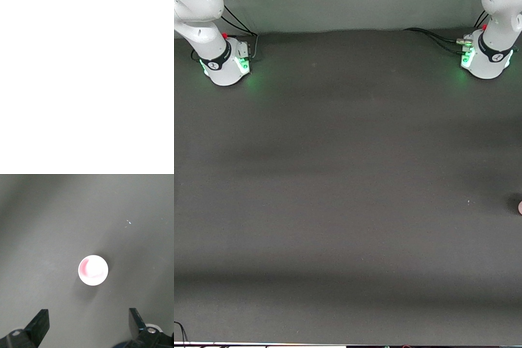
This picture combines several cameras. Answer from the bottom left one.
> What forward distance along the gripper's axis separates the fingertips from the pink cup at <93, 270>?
Around 23.9 cm forward.
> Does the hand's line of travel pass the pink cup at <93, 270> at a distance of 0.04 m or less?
yes
